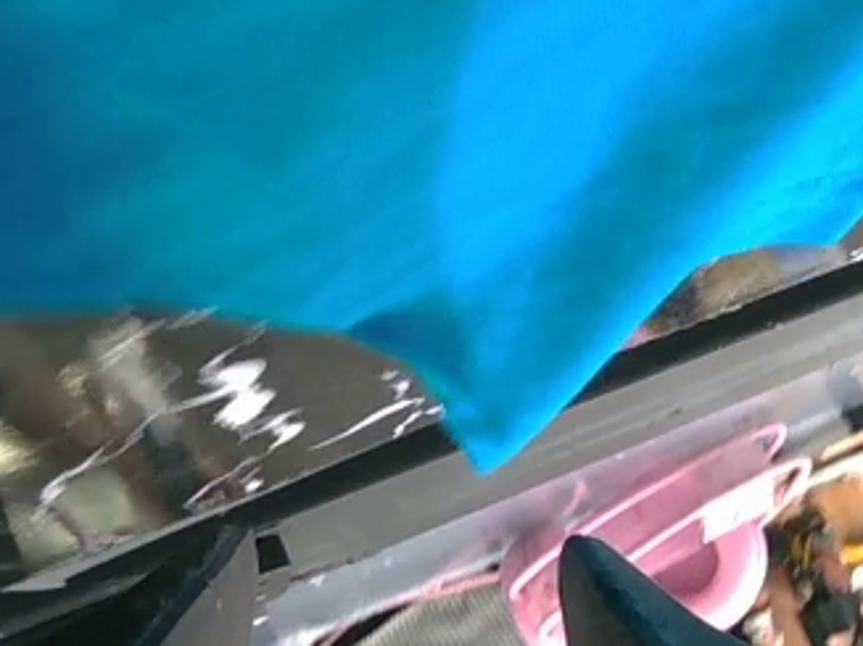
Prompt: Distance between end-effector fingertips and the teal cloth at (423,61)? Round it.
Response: 8 cm

